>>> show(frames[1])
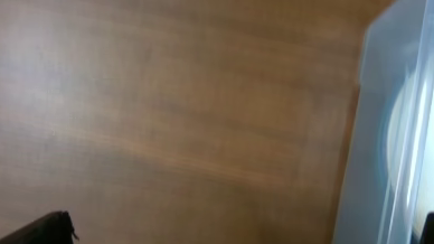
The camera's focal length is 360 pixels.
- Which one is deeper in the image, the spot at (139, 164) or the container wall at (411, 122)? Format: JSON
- {"answer": "spot at (139, 164)"}
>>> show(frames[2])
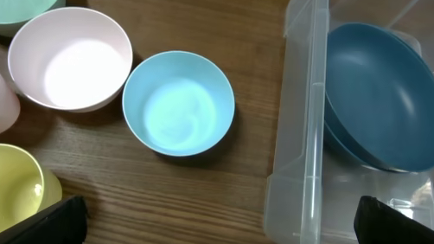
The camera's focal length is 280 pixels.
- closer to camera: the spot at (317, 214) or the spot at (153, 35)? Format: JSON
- {"answer": "spot at (317, 214)"}
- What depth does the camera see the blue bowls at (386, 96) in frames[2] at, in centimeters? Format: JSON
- {"answer_cm": 39.2}
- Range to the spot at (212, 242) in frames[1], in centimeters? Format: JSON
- {"answer_cm": 33.3}
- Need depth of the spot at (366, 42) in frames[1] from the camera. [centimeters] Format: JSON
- {"answer_cm": 35.6}
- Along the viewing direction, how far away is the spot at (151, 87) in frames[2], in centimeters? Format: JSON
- {"answer_cm": 33.3}
